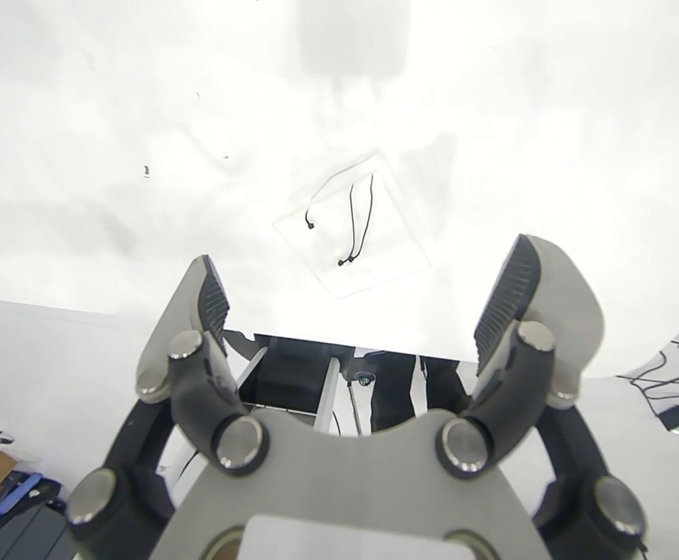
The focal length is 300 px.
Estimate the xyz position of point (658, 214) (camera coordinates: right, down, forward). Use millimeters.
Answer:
(243, -51, 207)

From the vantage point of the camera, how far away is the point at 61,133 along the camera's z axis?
0.797 feet

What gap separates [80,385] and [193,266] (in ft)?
9.207

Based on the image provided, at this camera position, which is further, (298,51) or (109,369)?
(109,369)

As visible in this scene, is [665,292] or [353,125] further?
[665,292]

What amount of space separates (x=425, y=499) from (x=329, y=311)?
0.290 meters

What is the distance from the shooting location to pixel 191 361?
0.273 feet

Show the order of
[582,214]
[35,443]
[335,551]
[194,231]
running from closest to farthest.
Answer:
[335,551], [582,214], [194,231], [35,443]

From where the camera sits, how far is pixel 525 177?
205mm

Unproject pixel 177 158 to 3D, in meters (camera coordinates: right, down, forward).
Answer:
(-0.135, -0.103, 0.242)

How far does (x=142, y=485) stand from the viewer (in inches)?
3.00

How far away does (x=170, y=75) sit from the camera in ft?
0.644

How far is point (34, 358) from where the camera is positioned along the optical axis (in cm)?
208.7

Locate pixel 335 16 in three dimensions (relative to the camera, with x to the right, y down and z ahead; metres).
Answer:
(-0.003, -0.160, 0.156)

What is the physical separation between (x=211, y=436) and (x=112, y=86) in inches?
10.39

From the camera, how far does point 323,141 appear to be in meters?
0.212

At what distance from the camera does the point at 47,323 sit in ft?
5.871

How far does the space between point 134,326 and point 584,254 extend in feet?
6.481

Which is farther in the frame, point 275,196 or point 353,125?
point 275,196

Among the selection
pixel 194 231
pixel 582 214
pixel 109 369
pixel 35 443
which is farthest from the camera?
pixel 35 443

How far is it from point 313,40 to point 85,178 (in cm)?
24.4

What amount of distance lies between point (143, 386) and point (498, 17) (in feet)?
0.769

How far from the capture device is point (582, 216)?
0.718ft
